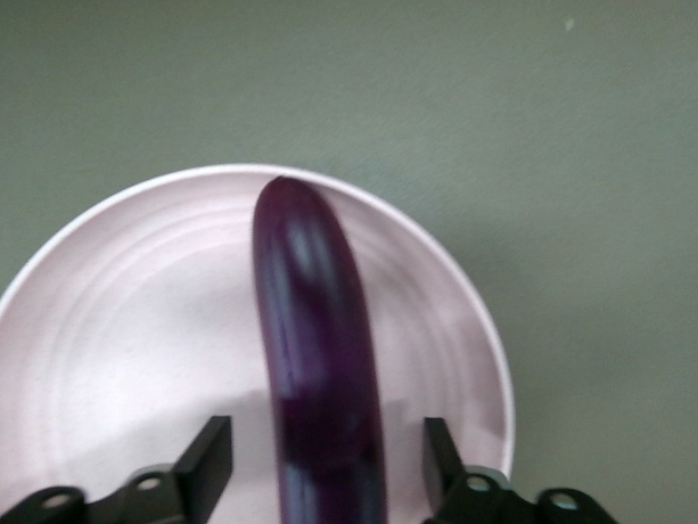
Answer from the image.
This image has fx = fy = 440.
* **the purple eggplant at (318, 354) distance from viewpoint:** 13.9 centimeters
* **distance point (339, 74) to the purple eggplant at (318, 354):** 11.6 centimeters
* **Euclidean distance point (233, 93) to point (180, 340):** 10.2 centimeters
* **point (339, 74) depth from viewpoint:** 18.4 centimeters
